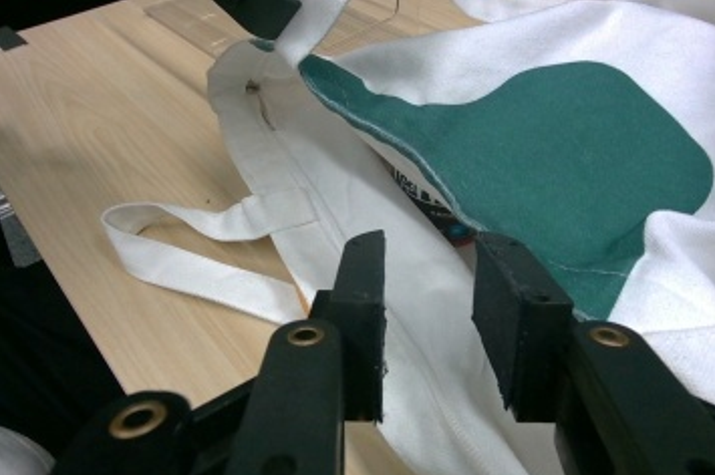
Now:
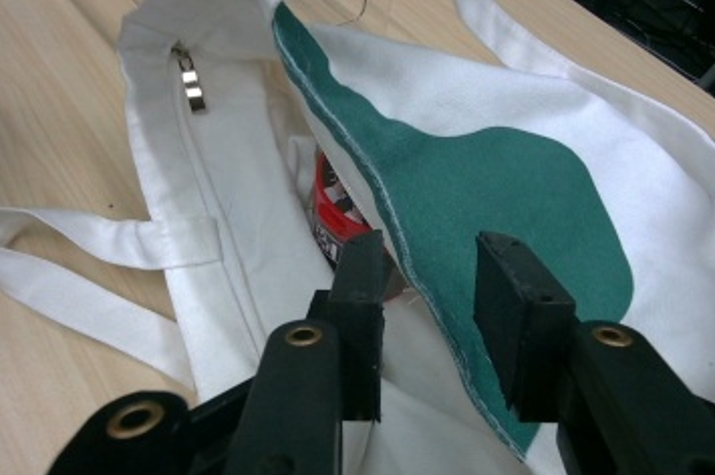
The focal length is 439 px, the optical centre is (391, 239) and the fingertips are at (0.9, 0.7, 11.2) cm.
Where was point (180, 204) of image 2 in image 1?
[274, 183]
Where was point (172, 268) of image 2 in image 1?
[276, 231]
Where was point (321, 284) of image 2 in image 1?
[413, 224]
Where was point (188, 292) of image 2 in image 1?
[293, 248]
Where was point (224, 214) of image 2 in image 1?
[313, 184]
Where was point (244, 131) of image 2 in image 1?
[320, 125]
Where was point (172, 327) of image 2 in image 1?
[282, 285]
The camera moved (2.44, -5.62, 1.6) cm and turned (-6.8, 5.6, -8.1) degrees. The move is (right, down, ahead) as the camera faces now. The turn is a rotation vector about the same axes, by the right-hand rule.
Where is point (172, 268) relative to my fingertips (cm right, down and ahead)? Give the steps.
Match in image 1: (276, 231)
Lens distortion: small
Without the rotation = (276, 231) rotated by (6.8, -5.6, 8.1) degrees = (233, 158)
Shift in y = 158 − 268 = -110 px
Pixels from centre = 158 − 239 = -81 px
Depth = (focal length × move down − pixels from centre × move ahead) ÷ shift = (439 × (-5.62) − (-81) × 1.6) ÷ (-110) = (-2467.18 − (-129.6)) ÷ (-110) = -2337.58 ÷ (-110) = 21.3 cm
Right of the camera = (x − centre x) × depth ÷ focal length = (172 − 391) × 21.3 ÷ 439 = -10.6 cm
Down from the camera = (y − centre y) × depth ÷ focal length = (268 − 239) × 21.3 ÷ 439 = 1.4 cm
From the fingertips = (right, down, depth) − fingertips = (-10.6, 1.4, 21.3) − (0.9, 0.7, 11.2) = (-11.5, 0.7, 10.1) cm
Between the fingers? no
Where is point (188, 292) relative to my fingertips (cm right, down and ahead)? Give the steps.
Match in image 1: (293, 248)
Lens distortion: small
Without the rotation = (293, 248) rotated by (6.8, -5.6, 8.1) degrees = (250, 178)
Shift in y = 178 − 292 = -114 px
Pixels from centre = 178 − 239 = -61 px
Depth = (focal length × move down − pixels from centre × move ahead) ÷ shift = (439 × (-5.62) − (-61) × 1.6) ÷ (-114) = (-2467.18 − (-97.6)) ÷ (-114) = -2369.58 ÷ (-114) = 20.8 cm
Right of the camera = (x − centre x) × depth ÷ focal length = (188 − 391) × 20.8 ÷ 439 = -9.6 cm
Down from the camera = (y − centre y) × depth ÷ focal length = (292 − 239) × 20.8 ÷ 439 = 2.5 cm
From the fingertips = (right, down, depth) − fingertips = (-9.6, 2.5, 20.8) − (0.9, 0.7, 11.2) = (-10.5, 1.8, 9.6) cm
Between the fingers? no
